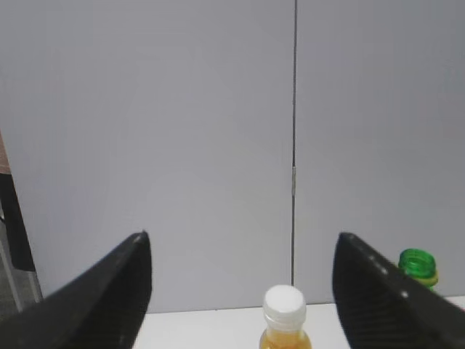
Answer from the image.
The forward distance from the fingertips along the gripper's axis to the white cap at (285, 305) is 14.3 centimetres.
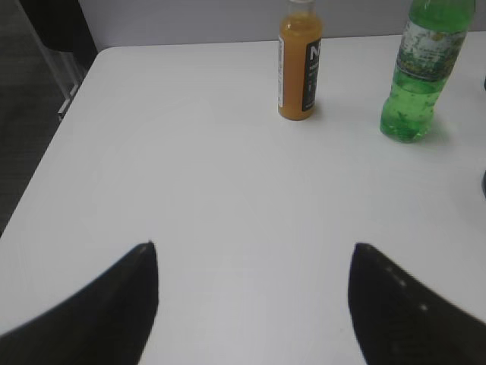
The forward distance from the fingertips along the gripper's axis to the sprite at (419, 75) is 29.7 centimetres.
